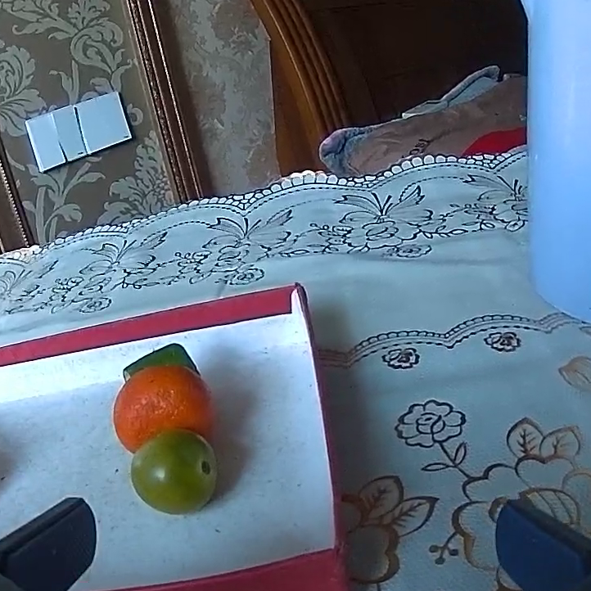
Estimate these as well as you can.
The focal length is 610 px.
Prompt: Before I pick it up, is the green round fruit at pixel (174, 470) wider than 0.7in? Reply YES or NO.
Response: YES

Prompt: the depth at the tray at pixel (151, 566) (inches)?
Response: Somewhere near 8in.

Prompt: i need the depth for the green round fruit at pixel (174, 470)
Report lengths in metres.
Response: The green round fruit at pixel (174, 470) sits about 0.22m away.

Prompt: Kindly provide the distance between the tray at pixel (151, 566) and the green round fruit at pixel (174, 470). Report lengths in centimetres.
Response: About 4cm apart.

